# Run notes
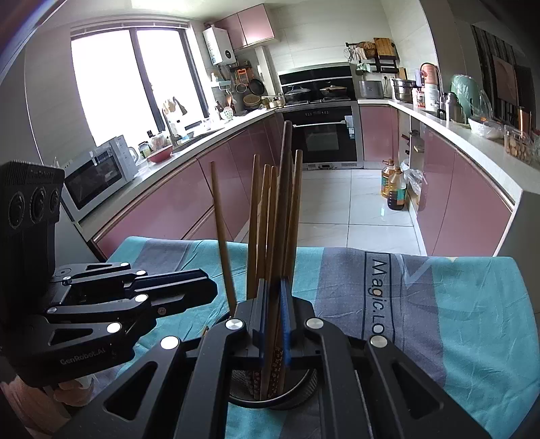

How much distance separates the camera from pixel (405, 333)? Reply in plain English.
17.4 centimeters, roughly.
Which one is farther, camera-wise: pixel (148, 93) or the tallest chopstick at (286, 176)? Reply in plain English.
Farther: pixel (148, 93)
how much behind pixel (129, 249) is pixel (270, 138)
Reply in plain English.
149.0 centimeters farther.
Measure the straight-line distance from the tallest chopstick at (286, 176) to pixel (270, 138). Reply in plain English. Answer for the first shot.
It's about 203.9 centimeters.
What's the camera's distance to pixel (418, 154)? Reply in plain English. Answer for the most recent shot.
Close to 110.0 centimeters.
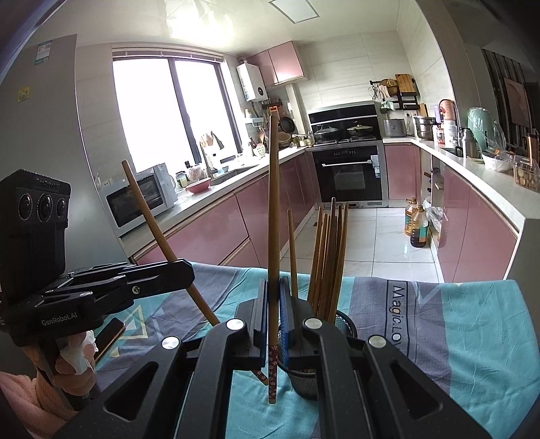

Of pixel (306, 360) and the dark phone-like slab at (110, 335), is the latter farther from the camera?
Yes
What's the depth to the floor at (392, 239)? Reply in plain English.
Close to 156.9 centimeters.
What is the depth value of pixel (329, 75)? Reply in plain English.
Roughly 200.6 centimeters from the viewpoint.
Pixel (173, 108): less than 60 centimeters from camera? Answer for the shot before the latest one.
No
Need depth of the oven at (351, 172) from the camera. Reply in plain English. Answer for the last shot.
Depth: 208.6 centimeters.
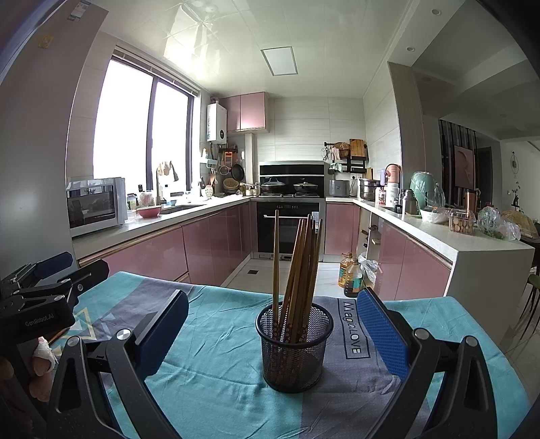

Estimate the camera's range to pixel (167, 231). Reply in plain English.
Pixel (167, 231) sits about 102.2 centimeters away.
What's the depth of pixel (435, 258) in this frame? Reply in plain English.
Roughly 55.2 centimeters from the viewpoint.
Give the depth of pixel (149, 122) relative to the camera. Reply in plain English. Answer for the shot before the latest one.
Its depth is about 125.7 centimeters.
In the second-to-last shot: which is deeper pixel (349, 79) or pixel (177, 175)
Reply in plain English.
Pixel (349, 79) is deeper.
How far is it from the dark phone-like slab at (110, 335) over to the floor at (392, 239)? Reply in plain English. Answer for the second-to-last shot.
190.0 centimeters or so.
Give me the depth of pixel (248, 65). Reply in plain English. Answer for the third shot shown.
162.3 centimeters, roughly.
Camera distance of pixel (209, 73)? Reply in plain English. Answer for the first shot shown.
Maybe 166.4 centimeters.
